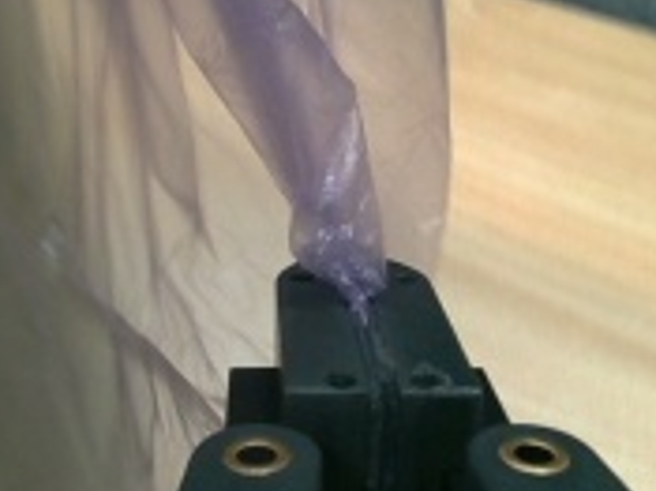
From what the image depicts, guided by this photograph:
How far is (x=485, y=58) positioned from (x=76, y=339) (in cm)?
19.1

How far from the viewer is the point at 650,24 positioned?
4.494ft

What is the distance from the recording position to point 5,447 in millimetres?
228

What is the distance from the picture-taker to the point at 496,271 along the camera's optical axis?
0.260 meters

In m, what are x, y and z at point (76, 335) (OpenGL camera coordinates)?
(-0.076, -0.027, -0.240)

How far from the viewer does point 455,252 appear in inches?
10.46

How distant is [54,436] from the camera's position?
23.1 centimetres

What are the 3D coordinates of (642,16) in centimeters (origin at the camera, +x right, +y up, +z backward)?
(51.7, 37.8, -138.5)

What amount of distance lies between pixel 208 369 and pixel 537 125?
151mm

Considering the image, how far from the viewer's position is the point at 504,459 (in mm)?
71

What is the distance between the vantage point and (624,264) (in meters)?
0.260

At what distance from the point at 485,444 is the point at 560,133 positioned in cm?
24.3

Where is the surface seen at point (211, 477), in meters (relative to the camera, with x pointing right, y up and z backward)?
(-0.010, -0.020, -0.068)

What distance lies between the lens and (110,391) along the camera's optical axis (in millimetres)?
236

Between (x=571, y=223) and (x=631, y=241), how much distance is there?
0.75 inches

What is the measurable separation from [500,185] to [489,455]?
0.220 metres

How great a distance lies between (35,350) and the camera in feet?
0.775

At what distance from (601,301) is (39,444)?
172 millimetres
